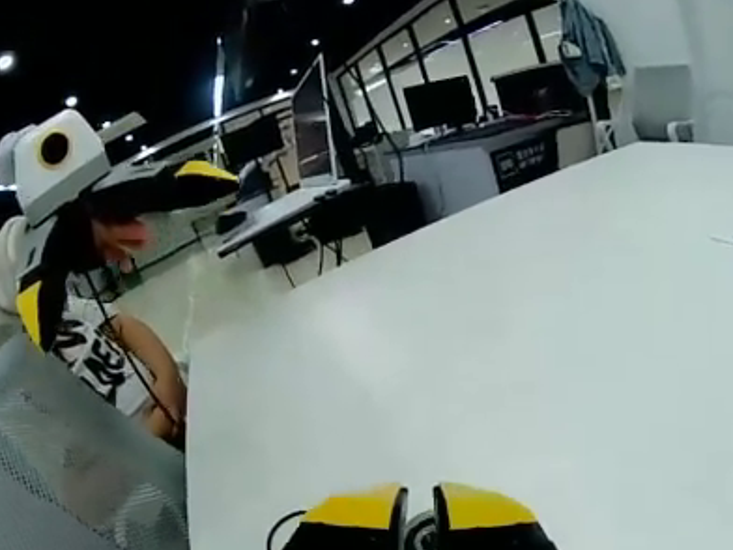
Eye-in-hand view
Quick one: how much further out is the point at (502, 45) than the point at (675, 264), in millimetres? The gap is 3148 mm.
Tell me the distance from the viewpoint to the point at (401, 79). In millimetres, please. The depth is 5041 mm.
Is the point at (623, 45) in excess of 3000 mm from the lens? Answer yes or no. no
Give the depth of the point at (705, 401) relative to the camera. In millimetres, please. The camera is 164 mm from the point at (705, 401).
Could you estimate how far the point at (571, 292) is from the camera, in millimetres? About 336 mm from the camera.
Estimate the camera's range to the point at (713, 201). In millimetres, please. About 395 mm.
